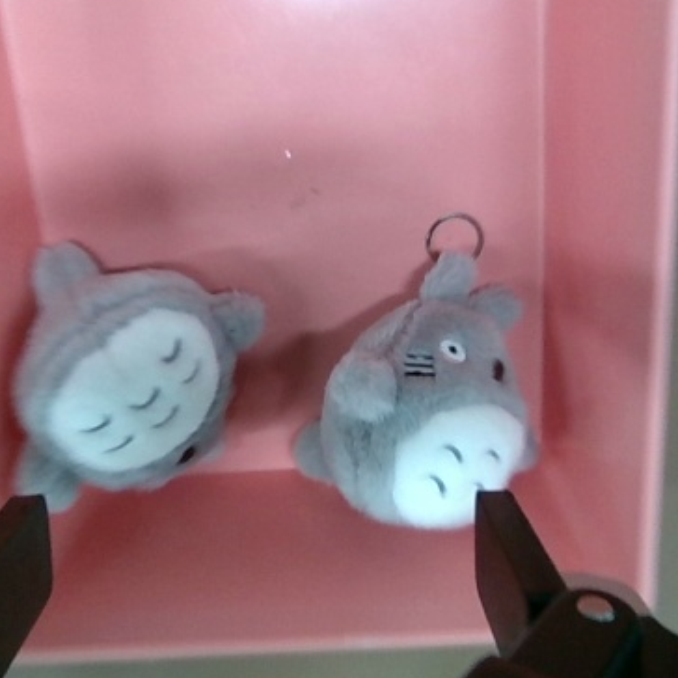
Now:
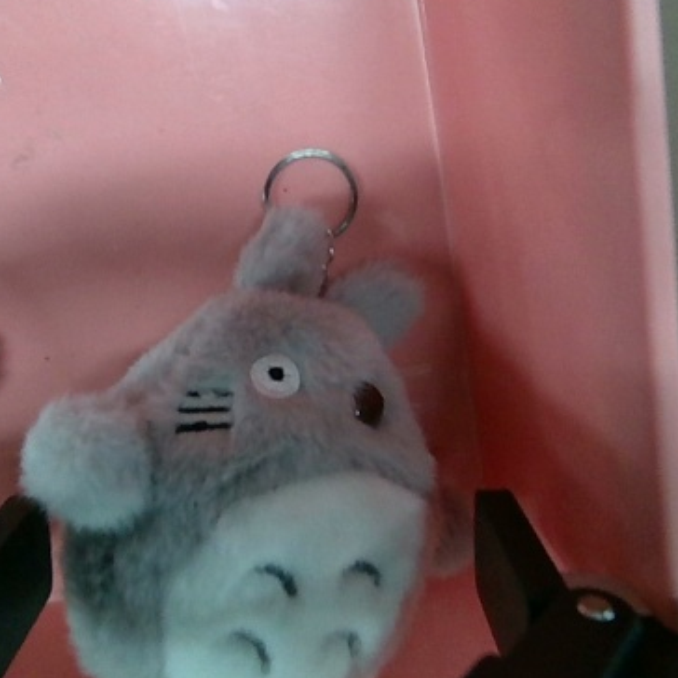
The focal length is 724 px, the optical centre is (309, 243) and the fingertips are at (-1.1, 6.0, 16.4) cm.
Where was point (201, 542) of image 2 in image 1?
[419, 430]
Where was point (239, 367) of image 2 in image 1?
[435, 344]
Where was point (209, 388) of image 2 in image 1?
[420, 354]
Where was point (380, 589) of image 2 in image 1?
[498, 463]
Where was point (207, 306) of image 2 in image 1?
[410, 306]
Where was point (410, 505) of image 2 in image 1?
[515, 426]
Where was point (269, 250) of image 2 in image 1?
[444, 278]
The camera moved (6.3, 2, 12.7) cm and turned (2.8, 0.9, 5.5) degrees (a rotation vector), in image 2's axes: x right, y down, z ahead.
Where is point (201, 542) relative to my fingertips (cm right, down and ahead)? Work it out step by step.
Match in image 1: (419, 430)
Lens distortion: small
Corrected for the turn = (419, 430) rotated by (-2.8, -0.9, -5.5) degrees = (428, 457)
Parallax in x = 428 - 201 = 227 px
Pixels from centre = 428 - 309 = 119 px
Depth = (focal length * move right - pixels from centre * move ahead) / parallax = (724 * 6.3 - 119 * 12.7) / 227 = (4561.2 - 1511.3) / 227 = 3049.9 / 227 = 13.4 cm
Right of the camera = (x - centre x) * depth / focal length = (201 - 309) * 13.4 / 724 = -2.0 cm
Down from the camera = (y - centre y) * depth / focal length = (542 - 243) * 13.4 / 724 = 5.5 cm
Offset = (right, down, depth) - fingertips = (-2.0, 5.5, 13.4) - (-1.1, 6.0, 16.4) = (-0.9, -0.5, -3.0) cm
Would closing now pinch that exact spot? maybe
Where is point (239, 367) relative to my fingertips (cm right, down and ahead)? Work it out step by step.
Match in image 1: (435, 344)
Lens distortion: small
Corrected for the turn = (435, 344) rotated by (-2.8, -0.9, -5.5) degrees = (435, 368)
Parallax in x = 435 - 239 = 196 px
Pixels from centre = 435 - 309 = 126 px
Depth = (focal length * move right - pixels from centre * move ahead) / parallax = (724 * 6.3 - 126 * 12.7) / 196 = (4561.2 - 1600.2) / 196 = 2961 / 196 = 15.1 cm
Right of the camera = (x - centre x) * depth / focal length = (239 - 309) * 15.1 / 724 = -1.5 cm
Down from the camera = (y - centre y) * depth / focal length = (367 - 243) * 15.1 / 724 = 2.6 cm
Offset = (right, down, depth) - fingertips = (-1.5, 2.6, 15.1) - (-1.1, 6.0, 16.4) = (-0.4, -3.4, -1.3) cm
Would closing now pinch that exact spot? no
